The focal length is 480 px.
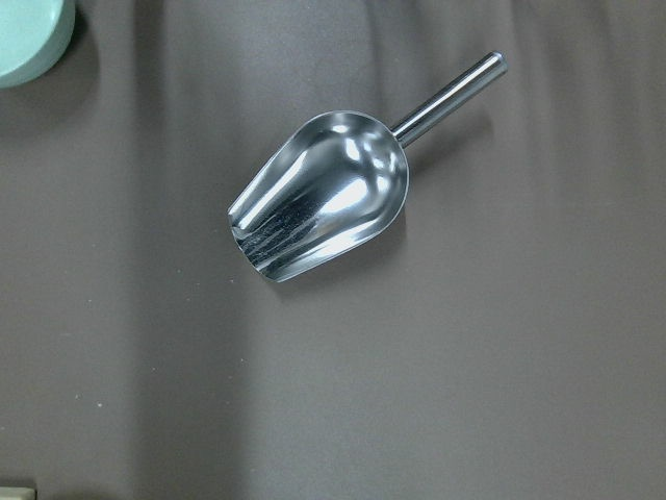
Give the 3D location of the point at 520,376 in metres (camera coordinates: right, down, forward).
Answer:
(0.146, 0.101, 0.378)

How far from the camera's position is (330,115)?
1.136 ft

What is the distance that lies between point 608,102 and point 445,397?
271 millimetres

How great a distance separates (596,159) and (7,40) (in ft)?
1.581

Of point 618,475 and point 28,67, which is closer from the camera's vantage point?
point 28,67

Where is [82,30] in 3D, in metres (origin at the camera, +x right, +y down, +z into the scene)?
(-0.205, -0.178, 0.392)

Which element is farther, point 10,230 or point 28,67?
point 10,230

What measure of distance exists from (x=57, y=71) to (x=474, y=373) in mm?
413

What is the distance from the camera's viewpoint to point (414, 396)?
0.377 meters

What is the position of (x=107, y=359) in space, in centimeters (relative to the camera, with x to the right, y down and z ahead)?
(-17.8, 8.8, 37.9)

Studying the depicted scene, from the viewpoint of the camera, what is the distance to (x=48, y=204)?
0.384 m

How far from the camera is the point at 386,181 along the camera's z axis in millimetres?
355

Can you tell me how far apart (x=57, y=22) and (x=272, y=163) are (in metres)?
0.184

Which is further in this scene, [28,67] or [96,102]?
[96,102]

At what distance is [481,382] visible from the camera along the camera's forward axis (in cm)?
37.8

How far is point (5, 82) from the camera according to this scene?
1.147 ft

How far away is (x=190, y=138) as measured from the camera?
0.387 meters

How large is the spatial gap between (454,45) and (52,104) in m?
0.329

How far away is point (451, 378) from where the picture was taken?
378 mm

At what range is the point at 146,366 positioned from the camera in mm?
378

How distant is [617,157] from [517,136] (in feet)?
0.269
